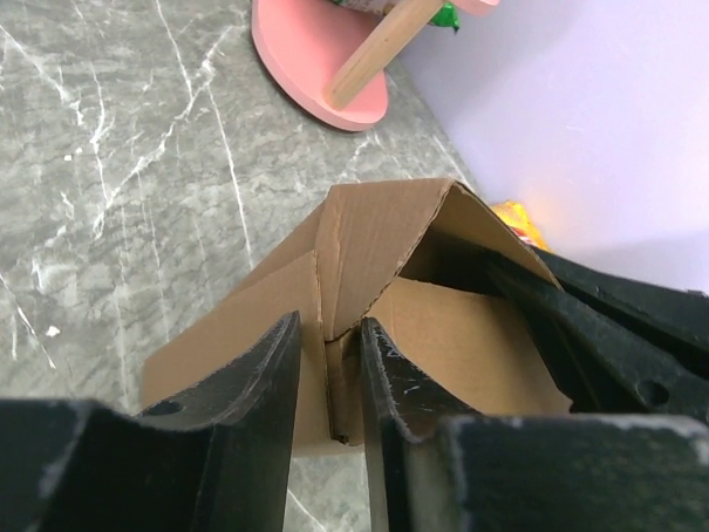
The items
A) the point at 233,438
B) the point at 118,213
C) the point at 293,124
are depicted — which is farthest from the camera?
the point at 293,124

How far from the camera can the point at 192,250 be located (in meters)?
0.34

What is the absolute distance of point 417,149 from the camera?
62.0 centimetres

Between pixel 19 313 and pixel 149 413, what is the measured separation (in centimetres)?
23.5

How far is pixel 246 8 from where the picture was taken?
50.6 cm

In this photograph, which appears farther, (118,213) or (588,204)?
(588,204)

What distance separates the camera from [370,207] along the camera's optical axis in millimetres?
158

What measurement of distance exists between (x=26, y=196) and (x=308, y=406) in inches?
9.64

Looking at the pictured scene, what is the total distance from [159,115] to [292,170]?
0.13 meters

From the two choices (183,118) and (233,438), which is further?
(183,118)

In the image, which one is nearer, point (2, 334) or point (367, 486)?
point (2, 334)

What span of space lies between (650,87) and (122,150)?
1.989 feet

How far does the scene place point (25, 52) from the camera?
0.32 m

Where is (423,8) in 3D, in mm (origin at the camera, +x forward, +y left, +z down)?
(391, -59, -219)

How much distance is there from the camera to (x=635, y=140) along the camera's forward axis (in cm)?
60.0

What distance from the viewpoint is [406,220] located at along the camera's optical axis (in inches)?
5.89

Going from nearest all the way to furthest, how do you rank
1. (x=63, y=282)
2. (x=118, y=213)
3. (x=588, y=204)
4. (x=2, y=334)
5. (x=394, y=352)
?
(x=394, y=352) → (x=2, y=334) → (x=63, y=282) → (x=118, y=213) → (x=588, y=204)

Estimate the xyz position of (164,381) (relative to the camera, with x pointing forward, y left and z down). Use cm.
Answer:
(24.2, 10.1, 6.2)

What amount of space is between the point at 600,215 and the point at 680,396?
589 mm

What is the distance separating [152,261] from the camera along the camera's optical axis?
0.31 metres

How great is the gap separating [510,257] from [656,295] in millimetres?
51

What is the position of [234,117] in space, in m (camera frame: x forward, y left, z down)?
(0.422, 0.110, -0.137)

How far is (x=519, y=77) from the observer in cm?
65.4
